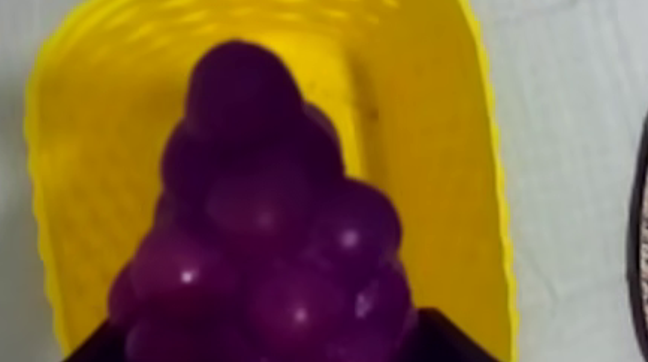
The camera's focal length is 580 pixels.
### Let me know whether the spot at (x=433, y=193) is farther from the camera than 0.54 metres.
no

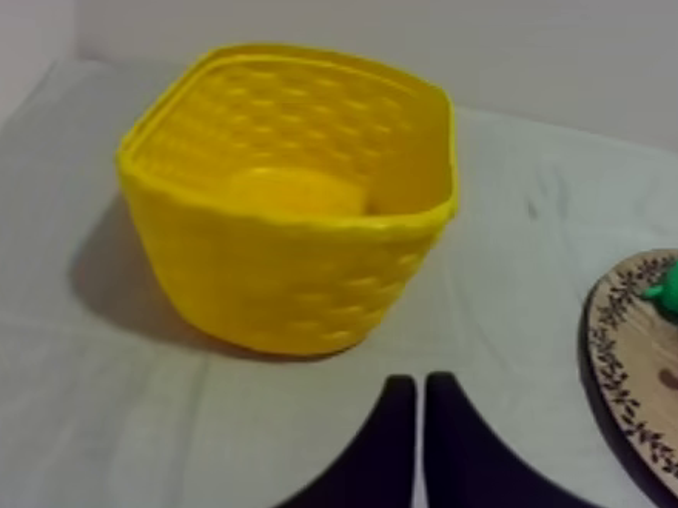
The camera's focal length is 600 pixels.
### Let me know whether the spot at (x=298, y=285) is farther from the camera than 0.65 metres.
no

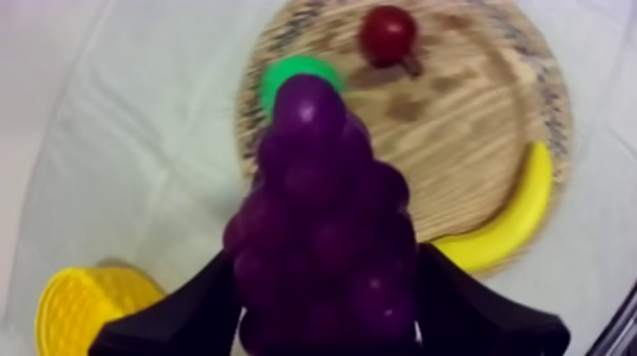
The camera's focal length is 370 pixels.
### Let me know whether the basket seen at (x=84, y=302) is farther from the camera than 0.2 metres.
yes

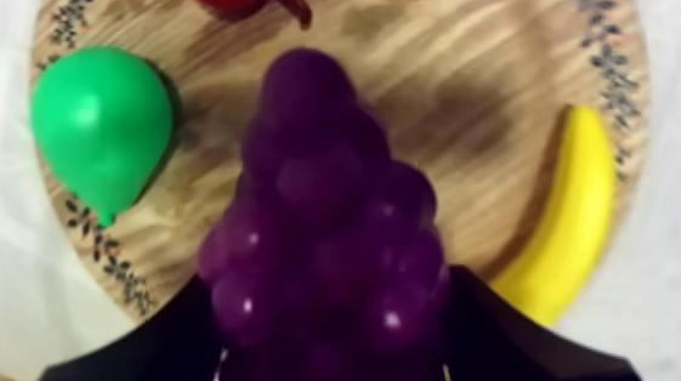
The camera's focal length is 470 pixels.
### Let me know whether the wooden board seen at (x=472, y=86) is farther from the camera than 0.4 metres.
no

